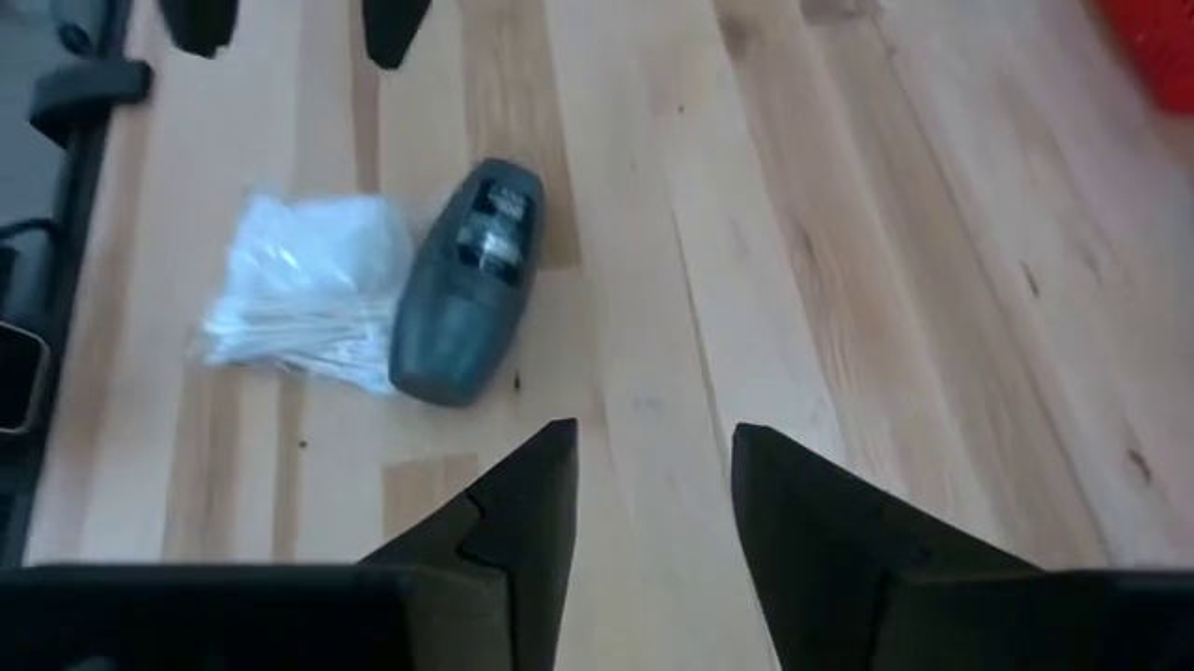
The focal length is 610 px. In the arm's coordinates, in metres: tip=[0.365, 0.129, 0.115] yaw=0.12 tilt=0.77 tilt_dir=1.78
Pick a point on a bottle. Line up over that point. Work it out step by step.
Bottle: at (465, 280)
Going straight down, the gripper lands at: (655, 523)
Offset right in the image ≈ -0.065 m
Offset up in the image ≈ 0.079 m
Image right, in the arm's axes = (cos(yaw), sin(yaw)) = (cos(0.12), sin(0.12)) = (0.993, 0.120)
Image up, in the arm's axes = (-sin(yaw), cos(yaw)) = (-0.120, 0.993)
Move = offset right × image right + offset up × image up = -0.065 × (0.993, 0.120) + 0.079 × (-0.120, 0.993) = (-0.074, 0.071) m
New position = tip + move = (0.365, 0.129) + (-0.074, 0.071) = (0.291, 0.200) m
Length of the move = √((-0.074)² + 0.071²) = 0.103 m
Lined up before the move (within 0.02 m)? 0.103 ≥ 0.02, so no
